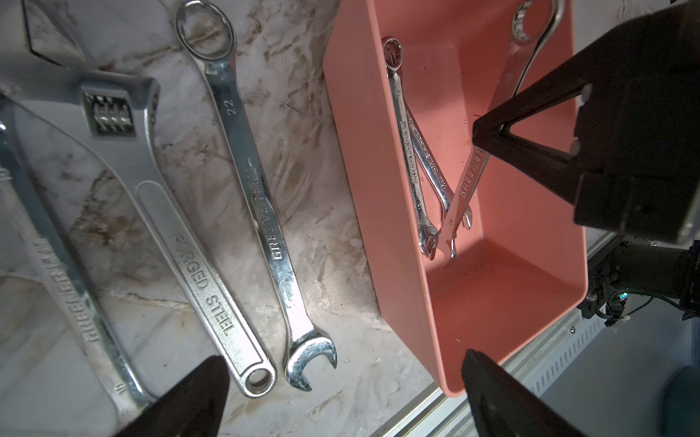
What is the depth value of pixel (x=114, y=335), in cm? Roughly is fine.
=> 15cm.
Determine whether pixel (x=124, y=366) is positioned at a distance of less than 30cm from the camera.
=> Yes.
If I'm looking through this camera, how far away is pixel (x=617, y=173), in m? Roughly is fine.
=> 0.09m.
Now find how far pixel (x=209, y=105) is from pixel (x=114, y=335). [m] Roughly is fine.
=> 0.15m.
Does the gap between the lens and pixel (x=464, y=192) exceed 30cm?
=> No.
